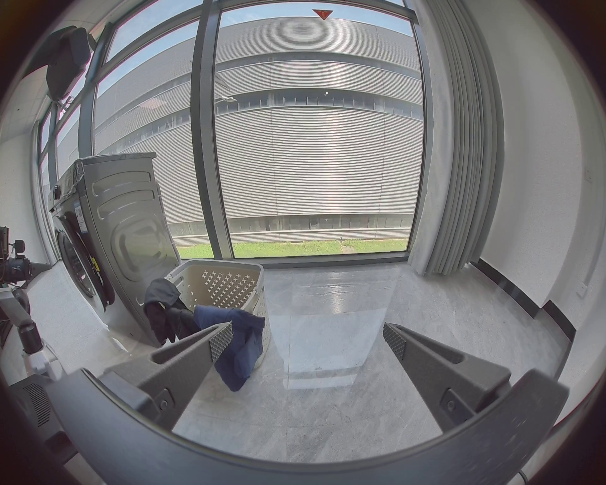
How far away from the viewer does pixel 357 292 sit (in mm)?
937

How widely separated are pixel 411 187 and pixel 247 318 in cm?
131.4

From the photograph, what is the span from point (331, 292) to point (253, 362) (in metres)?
0.642

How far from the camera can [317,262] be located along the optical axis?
1185 millimetres

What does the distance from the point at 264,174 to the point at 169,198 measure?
2.500 ft

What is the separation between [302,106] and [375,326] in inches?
50.24

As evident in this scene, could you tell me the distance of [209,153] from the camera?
2.754ft

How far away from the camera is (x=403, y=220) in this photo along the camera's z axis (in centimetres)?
116.7

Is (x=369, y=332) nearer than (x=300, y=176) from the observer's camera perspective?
Yes

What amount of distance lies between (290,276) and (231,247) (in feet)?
1.651

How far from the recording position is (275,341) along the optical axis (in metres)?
0.655

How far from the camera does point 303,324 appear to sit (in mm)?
745

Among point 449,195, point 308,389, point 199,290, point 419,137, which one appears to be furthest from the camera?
point 419,137

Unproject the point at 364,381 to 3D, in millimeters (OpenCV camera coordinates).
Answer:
(229, 522, 472)

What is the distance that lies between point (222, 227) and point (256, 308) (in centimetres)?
77.8

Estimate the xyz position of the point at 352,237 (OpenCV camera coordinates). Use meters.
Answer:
(0.371, -0.032, 1.214)

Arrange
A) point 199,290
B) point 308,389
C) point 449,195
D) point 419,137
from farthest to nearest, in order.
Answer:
1. point 419,137
2. point 449,195
3. point 199,290
4. point 308,389

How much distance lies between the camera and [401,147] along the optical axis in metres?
0.931

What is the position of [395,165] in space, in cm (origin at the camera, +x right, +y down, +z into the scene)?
(63.9, -53.0, 98.8)

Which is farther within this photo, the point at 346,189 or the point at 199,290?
the point at 346,189

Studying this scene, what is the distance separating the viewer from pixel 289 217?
3.700 ft

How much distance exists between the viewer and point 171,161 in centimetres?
88.1

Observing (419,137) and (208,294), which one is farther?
(419,137)
